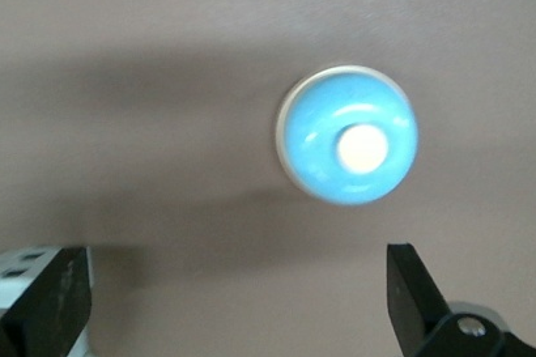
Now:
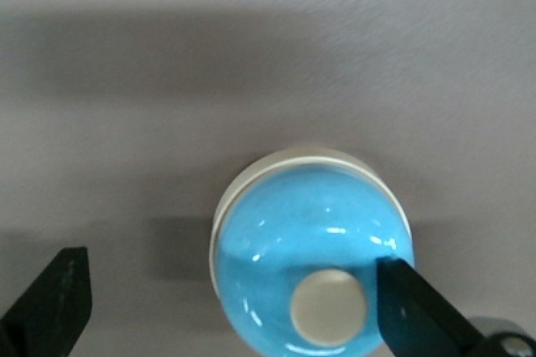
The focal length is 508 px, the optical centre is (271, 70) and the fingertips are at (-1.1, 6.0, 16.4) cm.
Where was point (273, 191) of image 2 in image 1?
[317, 92]
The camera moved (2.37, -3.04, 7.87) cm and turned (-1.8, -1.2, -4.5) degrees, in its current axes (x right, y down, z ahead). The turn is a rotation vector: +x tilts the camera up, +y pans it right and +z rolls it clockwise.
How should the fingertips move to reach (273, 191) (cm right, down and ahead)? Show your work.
In image 1: (317, 92)
Lens distortion: small
With the camera's turn undone = (317, 92) rotated by (1.8, 1.2, 4.5) degrees = (326, 80)
Shift in y = 80 - 191 = -111 px
Pixels from centre = 80 - 70 = 10 px
Depth = (focal length * move down - pixels from centre * move ahead) / shift = (508 * (-3.04) - 10 * 7.87) / (-111) = (-1544.32 - 78.7) / (-111) = -1623.02 / (-111) = 14.6 cm
Right of the camera = (x - centre x) * depth / focal length = (273 - 271) * 14.6 / 508 = 0.1 cm
Down from the camera = (y - centre y) * depth / focal length = (191 - 70) * 14.6 / 508 = 3.5 cm
Offset = (right, down, depth) - fingertips = (0.1, 3.5, 14.6) - (-1.1, 6.0, 16.4) = (1.2, -2.5, -1.8) cm
Between the fingers? no
